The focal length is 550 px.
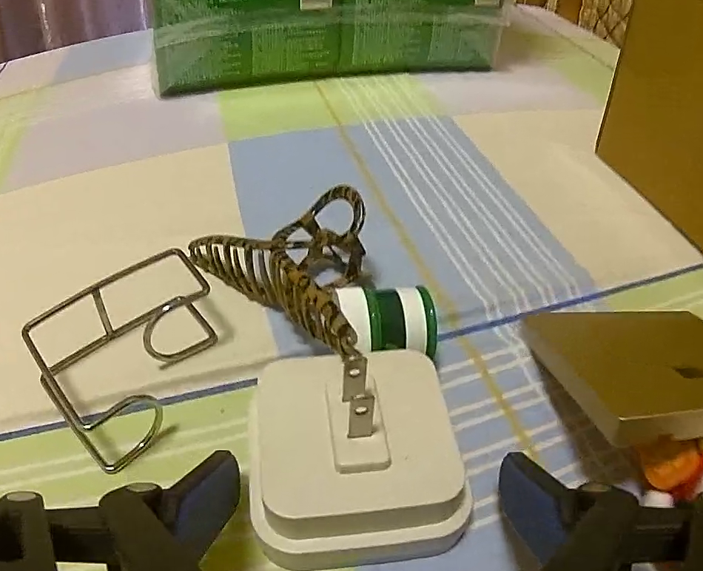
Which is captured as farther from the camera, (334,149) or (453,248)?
(334,149)

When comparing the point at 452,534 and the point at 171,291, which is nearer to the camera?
the point at 452,534

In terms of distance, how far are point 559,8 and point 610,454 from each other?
61.6cm

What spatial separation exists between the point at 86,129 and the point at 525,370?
31.0 centimetres

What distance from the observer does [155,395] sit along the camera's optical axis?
188 mm

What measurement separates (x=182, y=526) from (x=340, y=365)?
0.077 meters

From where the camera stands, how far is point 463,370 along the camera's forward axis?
201 millimetres

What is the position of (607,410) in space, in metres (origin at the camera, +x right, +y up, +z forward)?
(0.071, -0.034, 0.138)

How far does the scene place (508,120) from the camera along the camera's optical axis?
1.169 feet

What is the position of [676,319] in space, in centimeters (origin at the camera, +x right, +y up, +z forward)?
(13.1, -1.2, 19.5)

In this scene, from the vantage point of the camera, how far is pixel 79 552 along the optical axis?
0.081 m

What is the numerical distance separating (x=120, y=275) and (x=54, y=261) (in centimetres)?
4.0

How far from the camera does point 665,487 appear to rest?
145mm

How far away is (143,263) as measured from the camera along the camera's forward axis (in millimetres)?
238

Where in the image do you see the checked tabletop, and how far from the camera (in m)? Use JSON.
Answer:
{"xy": [14, 242], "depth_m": 0.247}

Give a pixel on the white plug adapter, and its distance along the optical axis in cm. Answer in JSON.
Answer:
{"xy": [358, 457], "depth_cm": 14.2}

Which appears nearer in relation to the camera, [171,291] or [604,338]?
[604,338]

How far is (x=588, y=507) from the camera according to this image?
0.324 ft

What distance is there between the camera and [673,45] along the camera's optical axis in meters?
0.242
